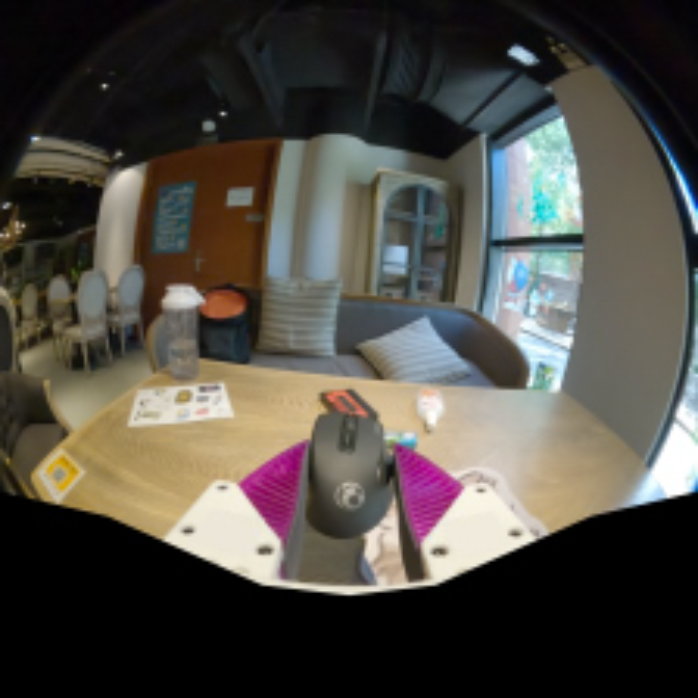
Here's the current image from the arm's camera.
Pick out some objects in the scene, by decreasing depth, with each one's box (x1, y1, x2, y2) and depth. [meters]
- white chair: [109, 265, 146, 355], 2.306 m
- glass door cabinet: [368, 171, 458, 302], 2.292 m
- striped pillow: [256, 277, 343, 355], 1.447 m
- striped pillow: [358, 318, 471, 383], 1.361 m
- gray sofa: [246, 290, 530, 390], 1.307 m
- black backpack: [199, 284, 249, 365], 1.257 m
- clear plastic water bottle: [162, 284, 203, 380], 0.512 m
- white sticker sheet: [128, 383, 234, 427], 0.510 m
- beige cloth: [358, 467, 548, 586], 0.219 m

